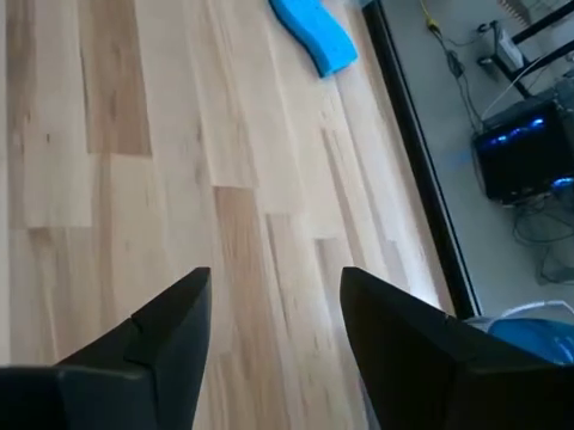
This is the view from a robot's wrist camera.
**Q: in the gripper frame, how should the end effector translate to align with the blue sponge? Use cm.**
5.1 cm to the right; 10.7 cm up

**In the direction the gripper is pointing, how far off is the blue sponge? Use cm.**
34.9 cm

